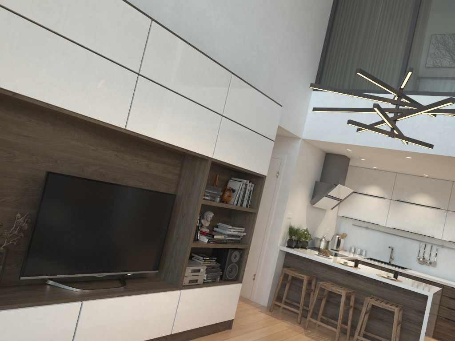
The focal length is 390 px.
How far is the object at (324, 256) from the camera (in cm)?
550.1
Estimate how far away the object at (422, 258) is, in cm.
654.4
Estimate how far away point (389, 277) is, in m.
4.749
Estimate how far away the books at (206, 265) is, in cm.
396.1
